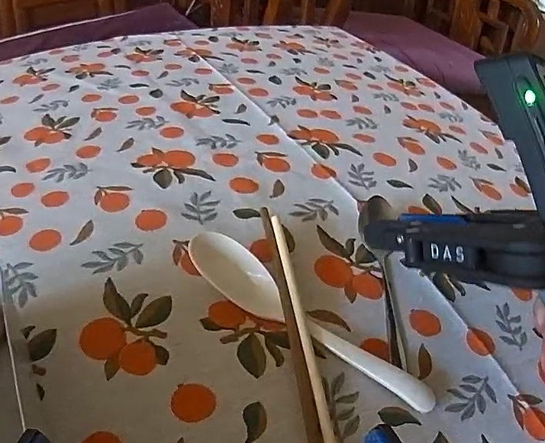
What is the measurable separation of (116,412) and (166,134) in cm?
26.2

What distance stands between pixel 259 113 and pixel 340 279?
8.75 inches

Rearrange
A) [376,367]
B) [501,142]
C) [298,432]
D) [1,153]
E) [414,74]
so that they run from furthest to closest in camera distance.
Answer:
[414,74] > [501,142] > [1,153] > [376,367] > [298,432]

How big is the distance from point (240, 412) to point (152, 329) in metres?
0.066

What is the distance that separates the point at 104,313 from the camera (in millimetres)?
239

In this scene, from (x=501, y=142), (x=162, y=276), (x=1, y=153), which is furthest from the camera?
(x=501, y=142)

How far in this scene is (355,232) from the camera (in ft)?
1.054

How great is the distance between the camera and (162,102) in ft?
1.472

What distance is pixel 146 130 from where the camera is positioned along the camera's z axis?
1.312 ft

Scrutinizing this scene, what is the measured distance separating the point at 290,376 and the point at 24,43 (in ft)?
3.506

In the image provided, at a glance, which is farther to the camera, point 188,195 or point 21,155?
point 21,155

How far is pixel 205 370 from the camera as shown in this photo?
8.63 inches

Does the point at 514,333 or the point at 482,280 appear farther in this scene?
the point at 514,333

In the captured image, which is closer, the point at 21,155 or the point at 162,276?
the point at 162,276

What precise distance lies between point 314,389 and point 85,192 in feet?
0.709

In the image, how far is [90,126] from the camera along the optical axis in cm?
40.2

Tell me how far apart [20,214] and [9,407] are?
6.16 inches

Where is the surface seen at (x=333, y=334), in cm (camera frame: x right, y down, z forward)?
(3.2, 5.8, 24.0)

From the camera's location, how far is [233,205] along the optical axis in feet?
1.074

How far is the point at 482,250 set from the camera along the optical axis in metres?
0.200

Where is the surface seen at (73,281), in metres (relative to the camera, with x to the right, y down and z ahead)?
(-0.115, 0.032, 0.253)

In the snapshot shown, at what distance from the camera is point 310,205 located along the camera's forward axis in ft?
1.114

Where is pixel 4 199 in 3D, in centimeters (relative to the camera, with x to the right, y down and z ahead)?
(-19.5, -2.3, 30.8)
